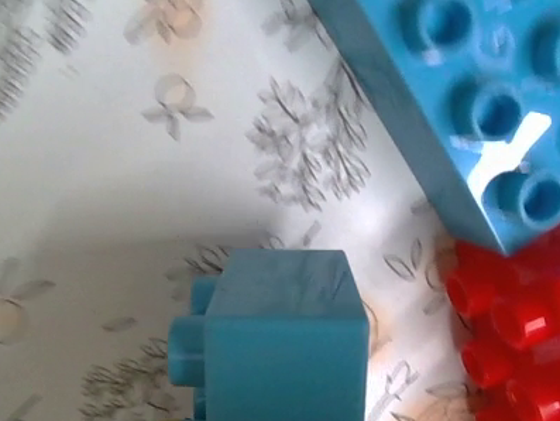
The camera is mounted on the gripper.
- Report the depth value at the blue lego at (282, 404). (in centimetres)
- 6.3 centimetres
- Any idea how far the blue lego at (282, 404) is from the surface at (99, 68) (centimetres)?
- 6.5 centimetres
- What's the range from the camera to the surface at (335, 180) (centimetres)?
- 10.7 centimetres
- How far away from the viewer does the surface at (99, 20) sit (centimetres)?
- 9.4 centimetres
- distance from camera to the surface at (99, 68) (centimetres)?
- 9.5 centimetres
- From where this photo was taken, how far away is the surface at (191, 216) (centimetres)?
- 10.2 centimetres
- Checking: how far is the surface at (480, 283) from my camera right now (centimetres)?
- 10.2 centimetres
